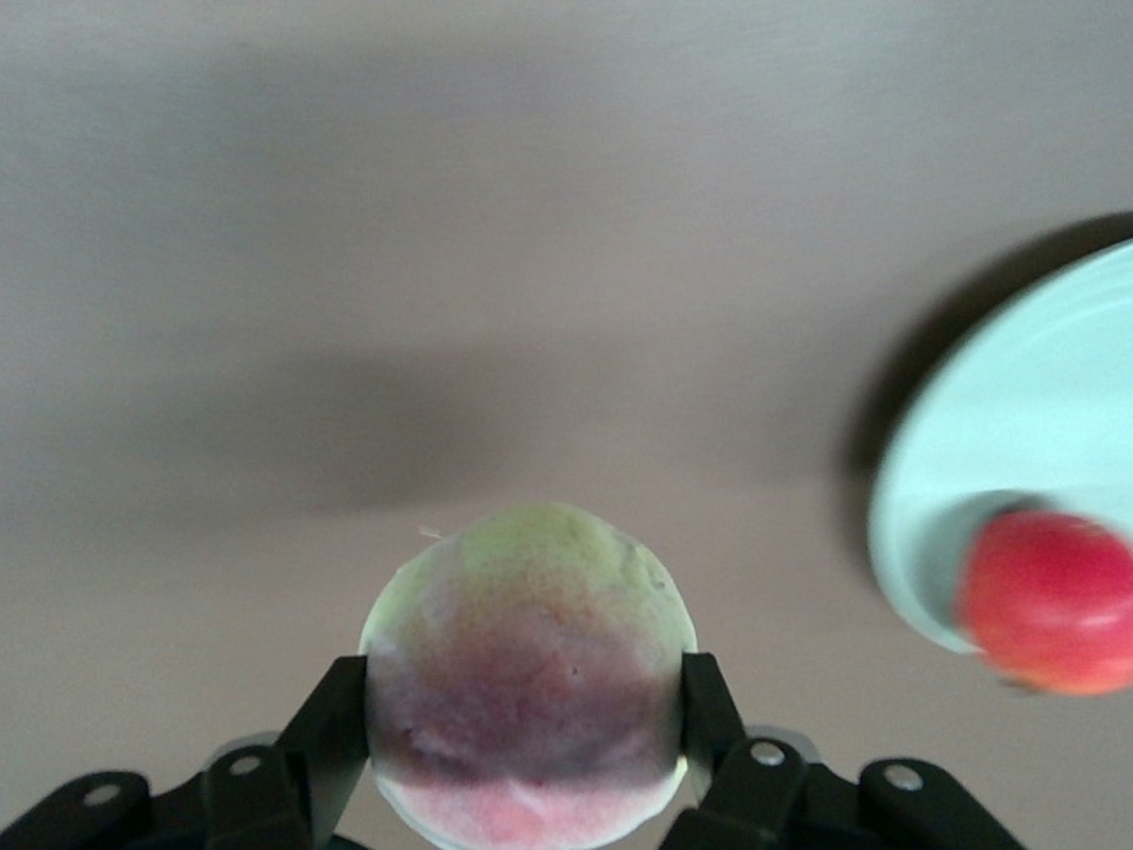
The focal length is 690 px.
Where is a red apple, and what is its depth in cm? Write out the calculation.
Position in the image: (1055, 601)
Edge pixels: (1042, 512), (1042, 687)
Apparent size = 687 − 512 = 175 px
True size ≈ 7.5 cm
Distance = focal length × true size ÷ apparent size = 690 × 7.5 ÷ 175 = 29.6 cm
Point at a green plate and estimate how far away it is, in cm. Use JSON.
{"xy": [1008, 459], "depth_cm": 30.6}
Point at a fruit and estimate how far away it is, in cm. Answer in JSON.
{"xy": [524, 673], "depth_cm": 14.1}
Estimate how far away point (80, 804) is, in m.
0.098
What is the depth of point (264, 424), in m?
0.303
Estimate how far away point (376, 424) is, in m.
0.303
